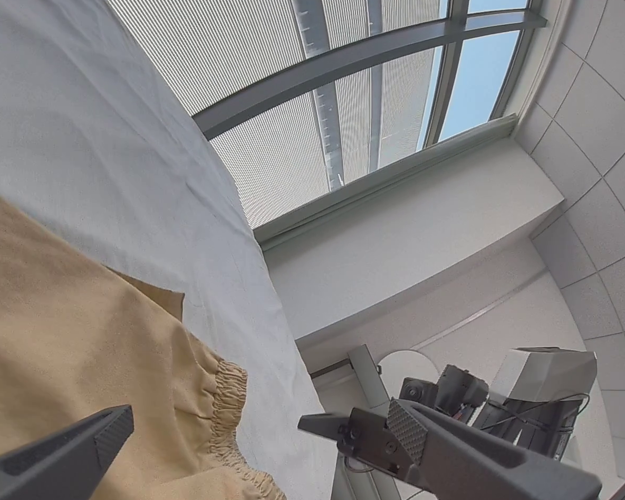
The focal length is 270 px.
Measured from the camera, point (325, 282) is 80.4 inches away.
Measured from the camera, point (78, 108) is 9.0 inches away.
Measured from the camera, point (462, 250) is 80.1 inches away.
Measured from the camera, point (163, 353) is 6.3 inches away.
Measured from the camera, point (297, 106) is 54.6 inches away.
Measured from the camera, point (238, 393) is 8.7 inches away.
